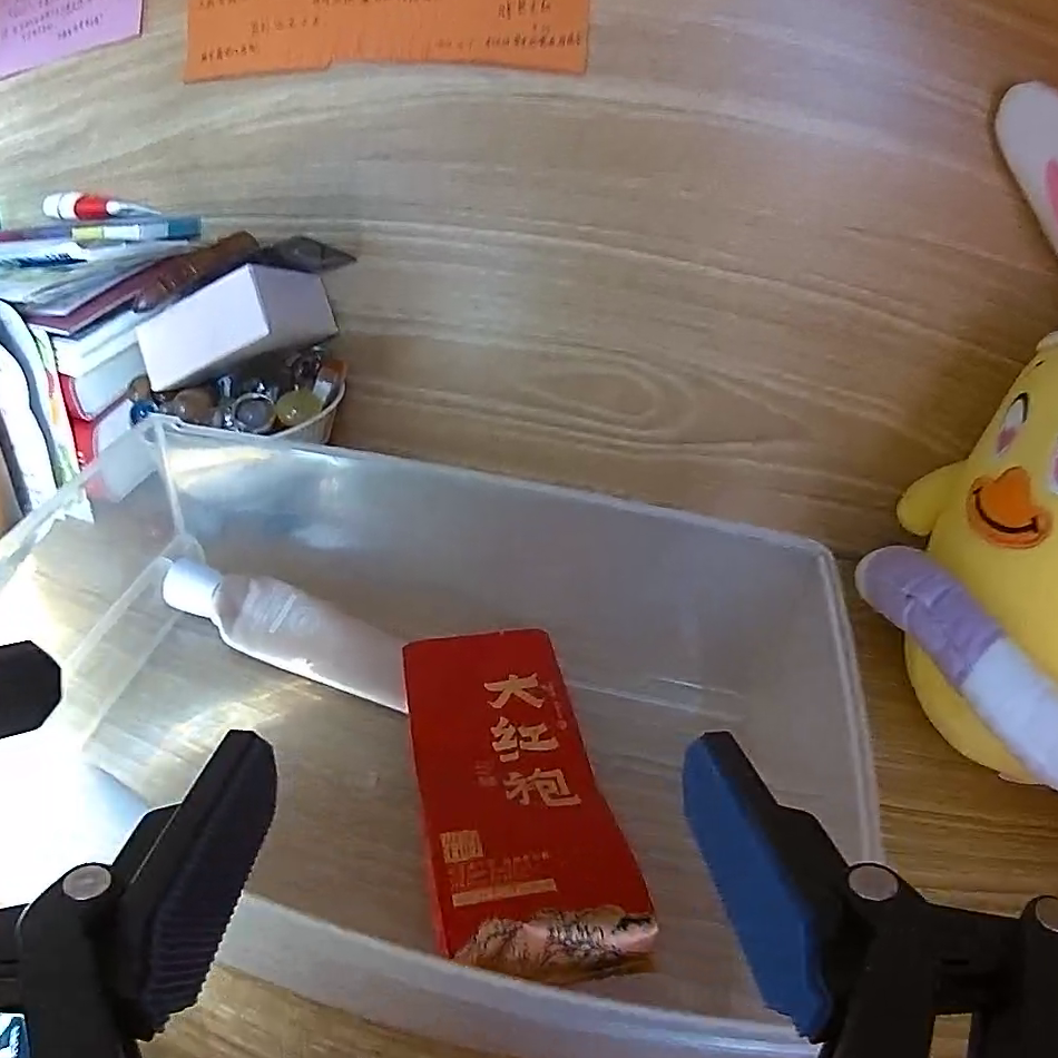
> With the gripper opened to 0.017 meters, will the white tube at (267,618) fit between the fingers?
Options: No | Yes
No
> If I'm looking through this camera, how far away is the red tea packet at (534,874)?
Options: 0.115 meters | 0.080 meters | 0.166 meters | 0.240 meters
0.166 meters
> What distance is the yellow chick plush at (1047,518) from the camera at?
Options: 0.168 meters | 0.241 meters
0.168 meters
